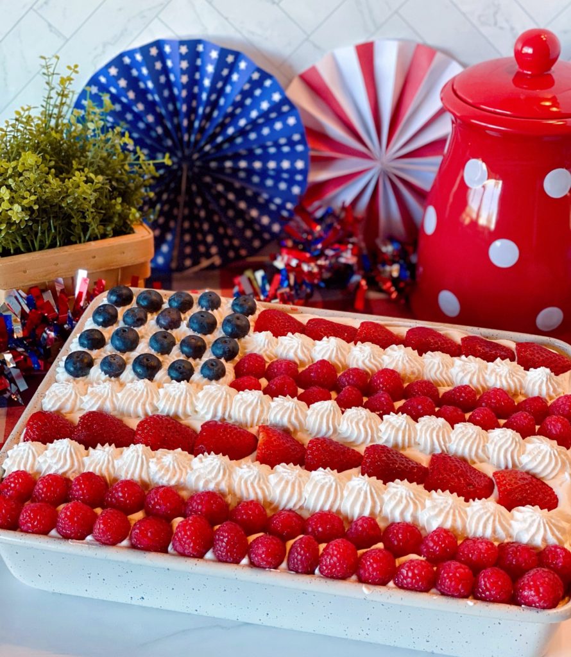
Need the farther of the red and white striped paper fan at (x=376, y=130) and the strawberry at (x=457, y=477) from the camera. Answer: The red and white striped paper fan.
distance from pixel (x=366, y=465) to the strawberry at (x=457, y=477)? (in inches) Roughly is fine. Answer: 2 in.
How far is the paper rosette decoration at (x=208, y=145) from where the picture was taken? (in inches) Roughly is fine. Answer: 42 in.
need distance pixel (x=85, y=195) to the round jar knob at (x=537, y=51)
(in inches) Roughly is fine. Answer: 14 in.
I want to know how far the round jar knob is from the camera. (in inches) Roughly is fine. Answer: 36 in.
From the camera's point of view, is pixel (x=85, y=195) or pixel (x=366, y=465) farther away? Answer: Pixel (x=85, y=195).
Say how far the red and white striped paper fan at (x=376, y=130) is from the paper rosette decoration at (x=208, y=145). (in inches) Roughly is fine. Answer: 6 in.
